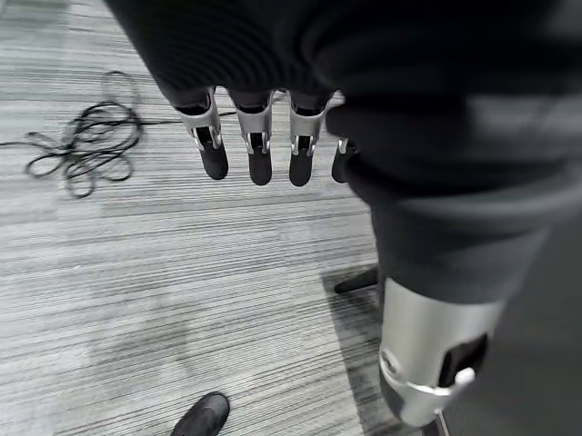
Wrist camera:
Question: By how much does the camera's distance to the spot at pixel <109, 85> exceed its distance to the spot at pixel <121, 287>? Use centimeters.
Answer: 12.6

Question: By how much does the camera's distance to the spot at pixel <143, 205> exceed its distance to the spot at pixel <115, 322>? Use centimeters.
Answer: 8.5

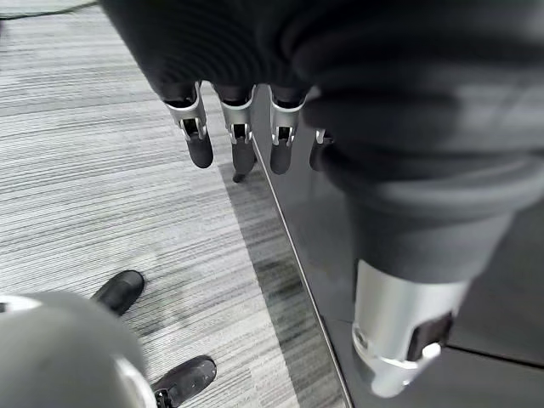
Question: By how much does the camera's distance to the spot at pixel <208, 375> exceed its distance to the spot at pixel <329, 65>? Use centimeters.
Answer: 50.1

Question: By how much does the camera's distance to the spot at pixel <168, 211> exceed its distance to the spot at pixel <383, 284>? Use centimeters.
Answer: 53.9

